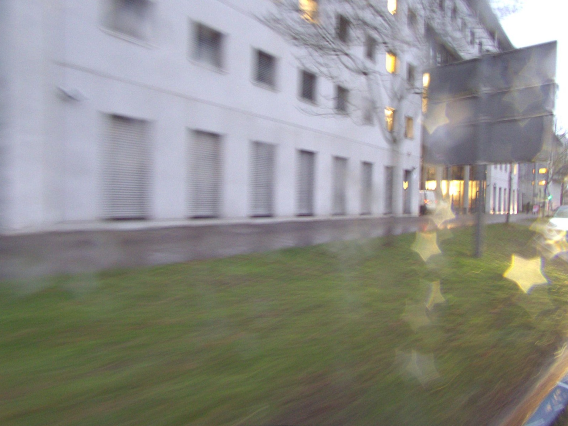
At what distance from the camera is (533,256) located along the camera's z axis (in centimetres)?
952

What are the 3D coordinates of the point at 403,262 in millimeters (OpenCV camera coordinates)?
(2268, 896, 6675)

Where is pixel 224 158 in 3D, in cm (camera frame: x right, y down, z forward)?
(-214, -191, 1273)

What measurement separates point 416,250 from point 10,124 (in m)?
9.76

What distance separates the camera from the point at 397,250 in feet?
25.1

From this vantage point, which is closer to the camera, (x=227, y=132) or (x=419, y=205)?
(x=227, y=132)

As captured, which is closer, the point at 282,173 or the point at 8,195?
the point at 8,195

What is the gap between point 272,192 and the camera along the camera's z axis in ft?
48.3

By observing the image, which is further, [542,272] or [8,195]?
[8,195]

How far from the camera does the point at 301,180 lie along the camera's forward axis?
1615 cm

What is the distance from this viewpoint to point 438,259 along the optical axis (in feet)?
23.2

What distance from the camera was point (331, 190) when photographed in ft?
57.2

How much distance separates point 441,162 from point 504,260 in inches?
105

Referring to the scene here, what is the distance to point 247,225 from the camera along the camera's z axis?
41.6 ft

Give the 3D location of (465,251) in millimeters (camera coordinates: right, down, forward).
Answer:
(4412, 901, 8559)

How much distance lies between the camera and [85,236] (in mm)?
8383

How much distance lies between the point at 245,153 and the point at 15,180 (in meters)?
7.15

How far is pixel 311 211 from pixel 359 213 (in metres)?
3.95

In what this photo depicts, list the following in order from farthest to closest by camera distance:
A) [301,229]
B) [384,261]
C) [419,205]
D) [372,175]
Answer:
[419,205] → [372,175] → [301,229] → [384,261]

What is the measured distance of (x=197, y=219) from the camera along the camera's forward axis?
12.0m

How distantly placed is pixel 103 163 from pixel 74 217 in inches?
65.0

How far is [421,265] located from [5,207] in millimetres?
9180

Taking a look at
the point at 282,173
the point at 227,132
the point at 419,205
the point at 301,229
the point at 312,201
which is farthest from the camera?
the point at 419,205
